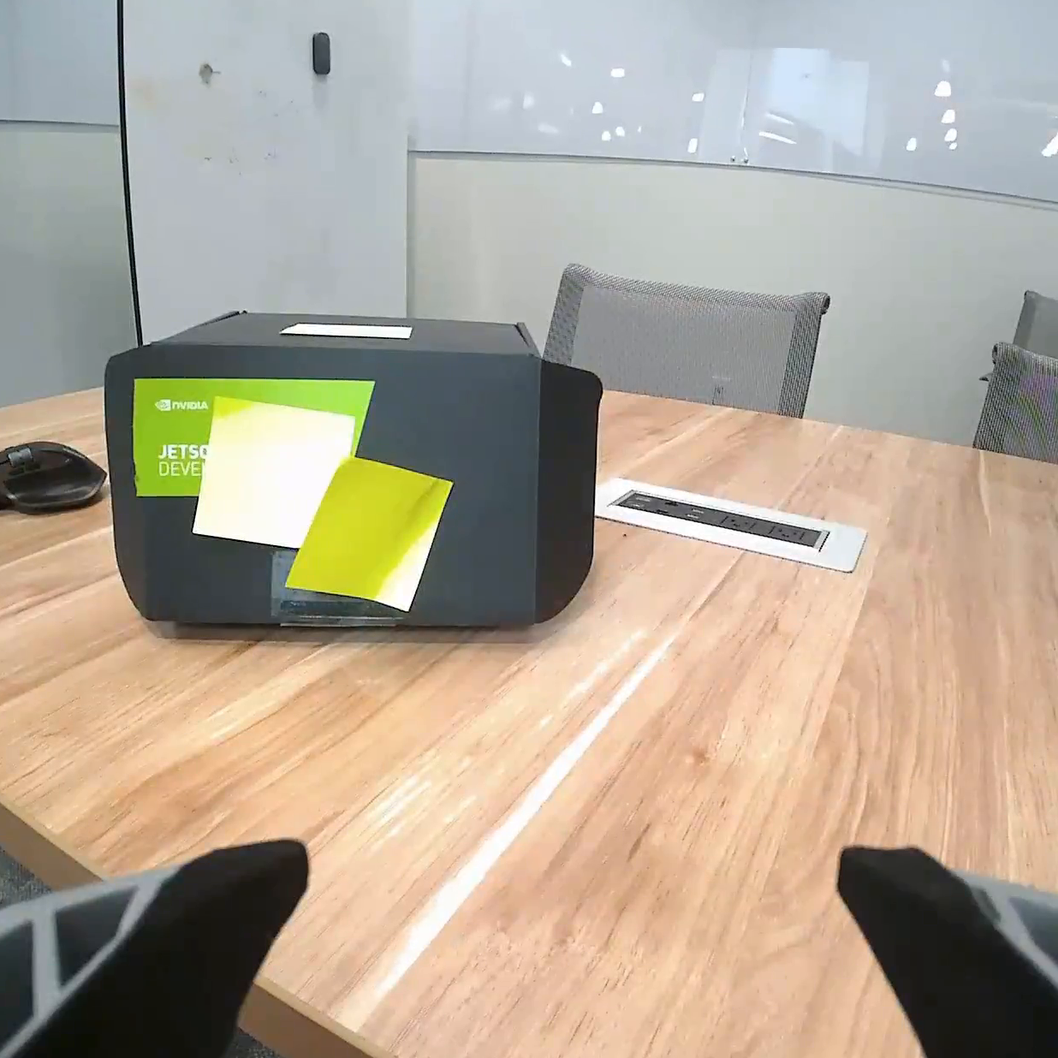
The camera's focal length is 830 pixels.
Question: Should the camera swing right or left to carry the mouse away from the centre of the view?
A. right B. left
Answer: A.

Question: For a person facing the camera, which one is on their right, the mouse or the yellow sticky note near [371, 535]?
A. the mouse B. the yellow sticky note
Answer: A.

